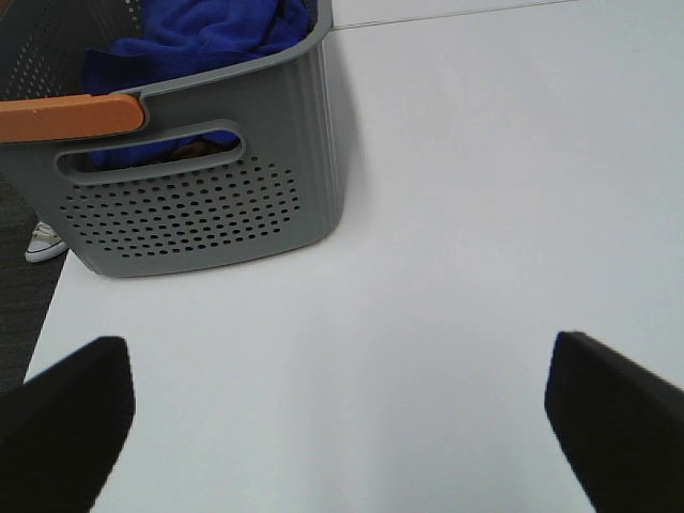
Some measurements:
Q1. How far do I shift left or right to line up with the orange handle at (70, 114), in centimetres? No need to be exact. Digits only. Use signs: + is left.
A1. +15

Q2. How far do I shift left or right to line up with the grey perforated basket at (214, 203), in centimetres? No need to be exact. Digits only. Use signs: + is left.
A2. +9

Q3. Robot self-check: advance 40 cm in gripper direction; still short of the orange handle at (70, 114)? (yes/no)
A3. No.

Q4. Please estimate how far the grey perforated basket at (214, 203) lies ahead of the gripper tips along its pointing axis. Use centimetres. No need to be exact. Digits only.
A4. 27

